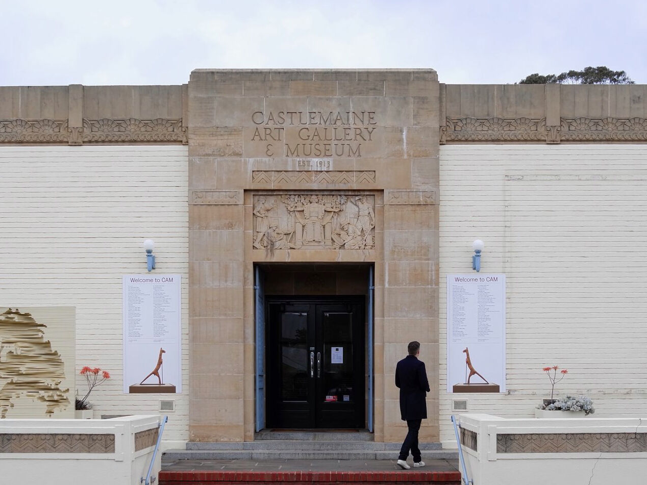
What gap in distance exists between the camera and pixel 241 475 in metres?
11.4

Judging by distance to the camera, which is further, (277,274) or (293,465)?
(277,274)

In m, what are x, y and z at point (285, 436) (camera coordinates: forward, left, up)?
(13.77, 0.63, -3.24)

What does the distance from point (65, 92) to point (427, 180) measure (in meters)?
6.22

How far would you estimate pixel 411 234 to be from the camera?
44.1 ft

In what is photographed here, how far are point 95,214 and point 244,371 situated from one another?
3.59 metres

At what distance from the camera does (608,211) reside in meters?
13.7

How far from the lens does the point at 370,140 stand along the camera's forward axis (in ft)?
44.5

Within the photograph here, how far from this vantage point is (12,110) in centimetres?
1378

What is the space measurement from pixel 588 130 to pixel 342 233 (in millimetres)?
4441

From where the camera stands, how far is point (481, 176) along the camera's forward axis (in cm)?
1373

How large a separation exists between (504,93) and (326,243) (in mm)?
3909

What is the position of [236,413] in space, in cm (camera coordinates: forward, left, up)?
(1324, 140, -274)

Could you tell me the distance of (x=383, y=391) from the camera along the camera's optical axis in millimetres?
13324

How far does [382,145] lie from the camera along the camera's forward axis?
13.6m

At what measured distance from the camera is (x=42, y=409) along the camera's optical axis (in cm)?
1246

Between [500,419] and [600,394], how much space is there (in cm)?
412

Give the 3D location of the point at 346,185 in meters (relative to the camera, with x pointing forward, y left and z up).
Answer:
(13.50, -0.38, 0.93)

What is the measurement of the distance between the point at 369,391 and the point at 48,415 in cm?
533
